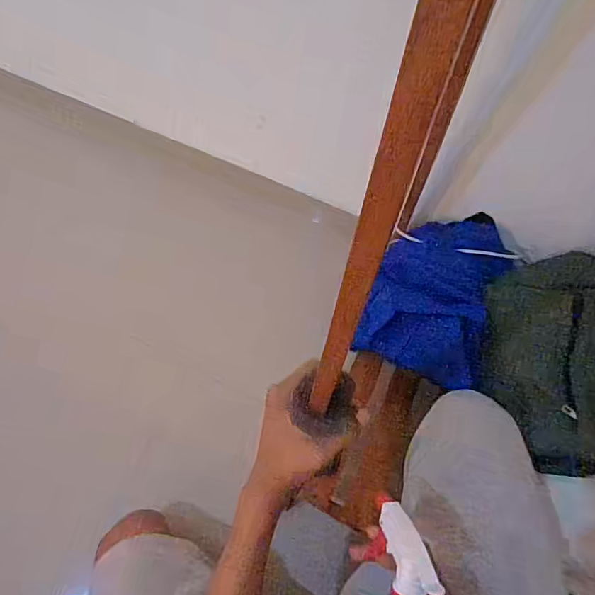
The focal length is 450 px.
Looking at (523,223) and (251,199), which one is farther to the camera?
(251,199)

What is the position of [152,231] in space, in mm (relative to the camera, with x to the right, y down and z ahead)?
(-251, -115, 780)

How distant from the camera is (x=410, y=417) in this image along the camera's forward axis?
0.656m

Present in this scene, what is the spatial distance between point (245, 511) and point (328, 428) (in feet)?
0.362

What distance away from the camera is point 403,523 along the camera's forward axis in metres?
0.363

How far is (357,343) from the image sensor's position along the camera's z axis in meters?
0.708

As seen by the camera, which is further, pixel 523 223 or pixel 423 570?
pixel 523 223

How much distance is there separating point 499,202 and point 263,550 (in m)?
0.610

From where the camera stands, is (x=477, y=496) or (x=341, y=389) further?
(x=477, y=496)

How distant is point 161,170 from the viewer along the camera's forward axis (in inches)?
30.03

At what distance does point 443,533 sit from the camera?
465 mm

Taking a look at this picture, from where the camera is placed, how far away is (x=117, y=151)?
0.685m

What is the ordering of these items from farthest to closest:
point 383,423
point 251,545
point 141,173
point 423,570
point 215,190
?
1. point 215,190
2. point 141,173
3. point 383,423
4. point 251,545
5. point 423,570

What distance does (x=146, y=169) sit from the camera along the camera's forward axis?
0.735 metres

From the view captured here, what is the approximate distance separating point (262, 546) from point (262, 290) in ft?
1.900

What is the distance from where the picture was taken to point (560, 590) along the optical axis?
442 mm

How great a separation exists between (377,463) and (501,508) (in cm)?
19.3

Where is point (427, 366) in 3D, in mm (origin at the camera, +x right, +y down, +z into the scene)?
(194, 103, 674)

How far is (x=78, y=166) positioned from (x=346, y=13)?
48.9 centimetres

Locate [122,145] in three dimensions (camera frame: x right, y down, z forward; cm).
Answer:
(-26.9, -23.3, 69.1)

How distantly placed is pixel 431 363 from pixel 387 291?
0.425ft

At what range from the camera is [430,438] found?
0.520 metres

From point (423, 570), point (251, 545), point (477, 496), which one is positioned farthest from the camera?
point (477, 496)
